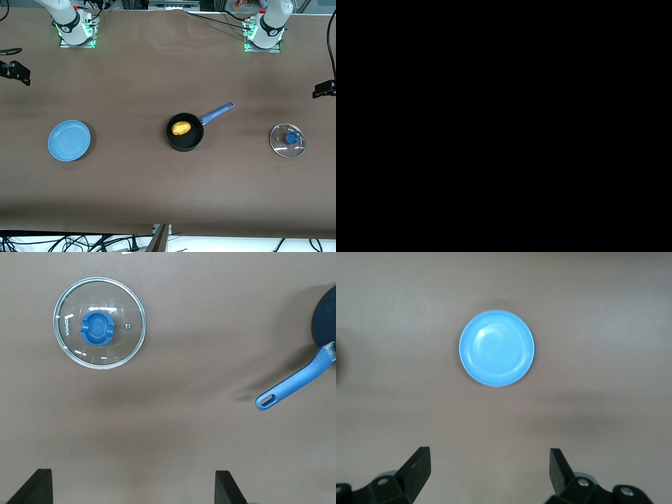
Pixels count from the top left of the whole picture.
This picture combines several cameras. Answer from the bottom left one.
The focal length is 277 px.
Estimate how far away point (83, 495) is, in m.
0.63
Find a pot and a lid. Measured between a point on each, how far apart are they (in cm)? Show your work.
Pot: at (332, 317), depth ≈ 48.1 cm
Lid: at (99, 322), depth ≈ 47.4 cm
Offset in the image plane ≈ 40.6 cm
Depth offset = 48.1 − 47.4 = 0.7 cm
Distance = √(offset in the image plane² + depth offset²) = √(40.6² + 0.7²) = 40.6 cm
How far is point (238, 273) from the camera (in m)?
0.51
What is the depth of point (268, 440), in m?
0.61
